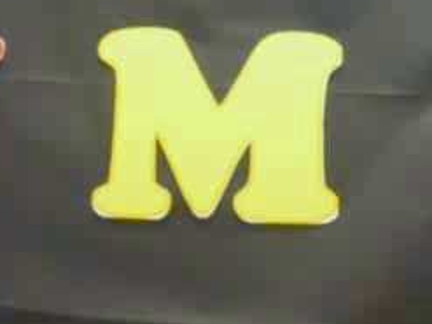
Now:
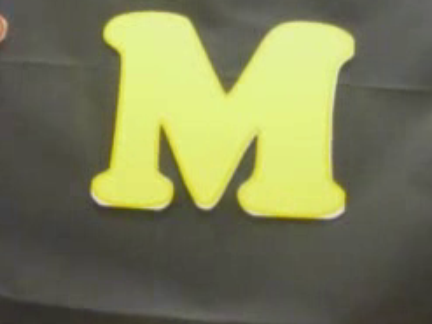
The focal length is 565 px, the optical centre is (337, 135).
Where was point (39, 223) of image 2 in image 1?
[42, 235]
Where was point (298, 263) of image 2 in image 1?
[294, 268]
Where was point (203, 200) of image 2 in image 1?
[200, 209]
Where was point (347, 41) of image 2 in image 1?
[335, 49]
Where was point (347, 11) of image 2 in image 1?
[334, 19]
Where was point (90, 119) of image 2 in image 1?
[88, 134]
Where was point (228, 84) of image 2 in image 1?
[220, 96]
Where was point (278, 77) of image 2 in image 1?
[269, 87]
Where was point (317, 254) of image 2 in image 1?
[313, 258]
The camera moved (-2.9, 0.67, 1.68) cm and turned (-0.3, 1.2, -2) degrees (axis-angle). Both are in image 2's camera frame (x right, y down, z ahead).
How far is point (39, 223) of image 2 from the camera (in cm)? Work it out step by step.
Match in image 1: (42, 235)
Lens distortion: too large to triangulate
Depth ≈ 71.0 cm
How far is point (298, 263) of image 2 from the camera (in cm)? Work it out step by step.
Match in image 1: (294, 268)
Lens distortion: too large to triangulate
Depth ≈ 76.4 cm
